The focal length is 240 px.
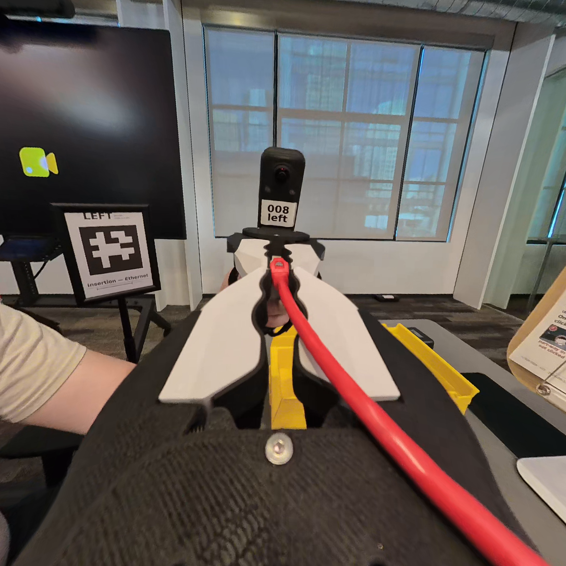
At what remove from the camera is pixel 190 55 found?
7.635 ft

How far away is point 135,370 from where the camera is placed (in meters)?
0.071

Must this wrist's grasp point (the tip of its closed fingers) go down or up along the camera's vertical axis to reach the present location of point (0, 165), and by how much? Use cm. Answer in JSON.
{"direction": "up", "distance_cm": 59.7}

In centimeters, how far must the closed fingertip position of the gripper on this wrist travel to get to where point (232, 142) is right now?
297.5

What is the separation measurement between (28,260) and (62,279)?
1742 millimetres

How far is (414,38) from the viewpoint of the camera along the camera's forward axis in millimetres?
2463

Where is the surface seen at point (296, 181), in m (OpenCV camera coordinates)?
(0.014, -0.106, 0.247)

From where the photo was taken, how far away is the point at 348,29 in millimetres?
2385

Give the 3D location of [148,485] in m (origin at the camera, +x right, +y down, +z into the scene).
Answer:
(-0.025, 0.038, 0.045)

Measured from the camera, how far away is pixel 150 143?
1.220 metres

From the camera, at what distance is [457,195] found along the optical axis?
9.607 ft

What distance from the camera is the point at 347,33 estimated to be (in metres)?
2.405

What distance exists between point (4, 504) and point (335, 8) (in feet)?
12.866

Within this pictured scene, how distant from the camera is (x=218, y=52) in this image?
2.397 meters

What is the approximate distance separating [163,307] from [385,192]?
2.964 m

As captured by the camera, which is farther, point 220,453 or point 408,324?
point 408,324

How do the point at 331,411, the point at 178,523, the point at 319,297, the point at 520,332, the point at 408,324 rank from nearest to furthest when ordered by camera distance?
the point at 178,523 < the point at 331,411 < the point at 319,297 < the point at 520,332 < the point at 408,324

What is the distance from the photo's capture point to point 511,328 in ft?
7.802

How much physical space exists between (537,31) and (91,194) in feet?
13.341

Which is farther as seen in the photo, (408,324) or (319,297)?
(408,324)

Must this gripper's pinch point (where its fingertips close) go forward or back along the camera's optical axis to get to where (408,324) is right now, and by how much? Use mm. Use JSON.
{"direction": "forward", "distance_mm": 618}

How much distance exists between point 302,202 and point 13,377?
285.0 centimetres

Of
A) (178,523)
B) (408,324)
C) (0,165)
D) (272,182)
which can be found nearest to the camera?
(178,523)

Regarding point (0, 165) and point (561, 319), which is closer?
point (561, 319)

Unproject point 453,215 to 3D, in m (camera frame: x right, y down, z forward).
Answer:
(2.148, -0.852, 2.991)

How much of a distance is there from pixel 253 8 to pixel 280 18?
0.261m

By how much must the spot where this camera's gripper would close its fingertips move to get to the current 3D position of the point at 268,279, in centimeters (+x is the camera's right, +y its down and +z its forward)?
(-0.6, 0.5, -2.2)
